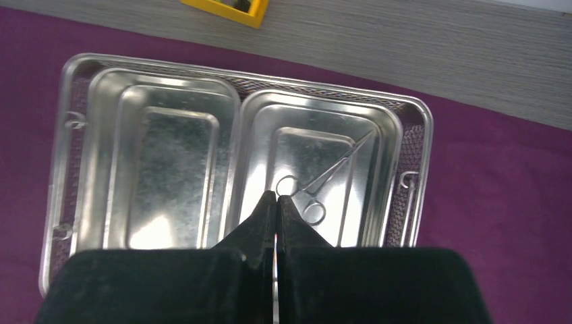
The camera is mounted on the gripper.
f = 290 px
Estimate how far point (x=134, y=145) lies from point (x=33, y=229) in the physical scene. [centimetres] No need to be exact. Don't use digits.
seventeen centimetres
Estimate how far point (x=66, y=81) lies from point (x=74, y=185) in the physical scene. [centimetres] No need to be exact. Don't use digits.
ten centimetres
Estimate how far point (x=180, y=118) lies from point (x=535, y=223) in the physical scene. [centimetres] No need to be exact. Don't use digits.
forty-two centimetres
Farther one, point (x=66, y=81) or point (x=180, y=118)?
point (x=180, y=118)
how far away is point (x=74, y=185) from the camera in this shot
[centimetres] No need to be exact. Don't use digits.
twenty-nine centimetres
